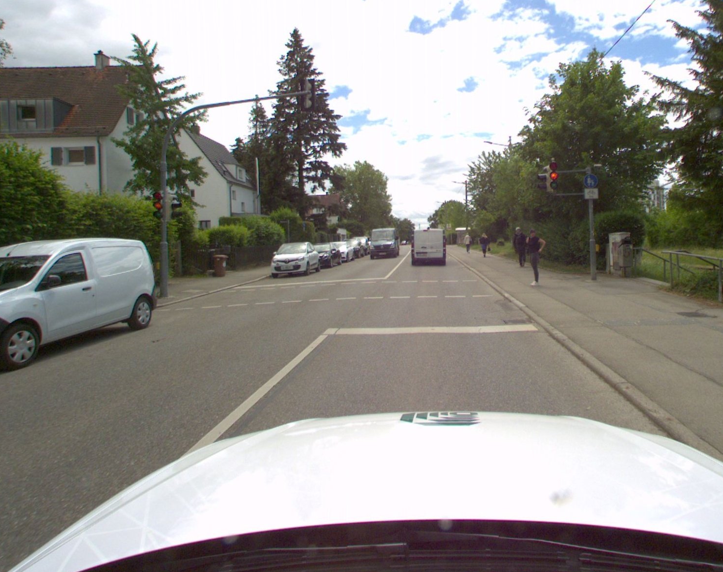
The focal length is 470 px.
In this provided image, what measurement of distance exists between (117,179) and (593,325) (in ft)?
85.5

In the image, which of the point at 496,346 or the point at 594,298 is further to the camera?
the point at 594,298

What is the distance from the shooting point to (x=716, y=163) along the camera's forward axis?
9231mm

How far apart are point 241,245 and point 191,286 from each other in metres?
8.72

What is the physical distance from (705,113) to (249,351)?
10.7m

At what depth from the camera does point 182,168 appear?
88.7ft

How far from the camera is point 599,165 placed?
50.0 feet

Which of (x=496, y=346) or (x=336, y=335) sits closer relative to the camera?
(x=496, y=346)

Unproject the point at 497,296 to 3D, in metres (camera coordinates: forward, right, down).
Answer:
(11.50, 3.41, 0.26)

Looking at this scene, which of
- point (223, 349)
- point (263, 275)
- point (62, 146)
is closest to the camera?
point (223, 349)

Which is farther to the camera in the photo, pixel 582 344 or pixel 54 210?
pixel 54 210

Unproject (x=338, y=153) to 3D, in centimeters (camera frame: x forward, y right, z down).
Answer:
(5546, -249, -1538)

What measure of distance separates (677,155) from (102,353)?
12107 mm

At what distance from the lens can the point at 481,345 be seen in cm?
655

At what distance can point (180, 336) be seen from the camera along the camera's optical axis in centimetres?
871

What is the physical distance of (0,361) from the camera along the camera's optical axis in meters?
7.19

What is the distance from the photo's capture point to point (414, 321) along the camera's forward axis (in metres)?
8.55

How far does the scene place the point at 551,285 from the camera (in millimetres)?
12934

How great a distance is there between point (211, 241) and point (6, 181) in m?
13.4

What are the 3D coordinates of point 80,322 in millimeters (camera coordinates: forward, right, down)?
(8535, -4414, 528)

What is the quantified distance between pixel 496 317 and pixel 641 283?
237 inches

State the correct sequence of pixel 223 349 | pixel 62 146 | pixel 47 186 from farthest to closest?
pixel 62 146
pixel 47 186
pixel 223 349

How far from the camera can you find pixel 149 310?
1032 centimetres
